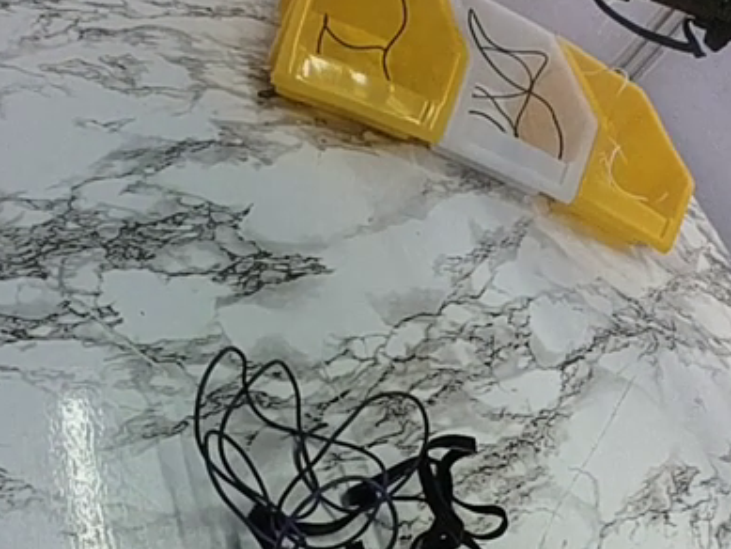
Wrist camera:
Please tell me the depth of point 698,264 as seen from the camera. Reply in plain English.
The camera is separated from point 698,264 by 23.7 inches.
How far does point 408,333 lie from the point of view of this shot? Reply in plain English.
Point 408,333 is at a depth of 13.7 inches.
what is distance of point 549,474 to the camera
Reply in plain English.
Point 549,474 is at a depth of 13.2 inches.
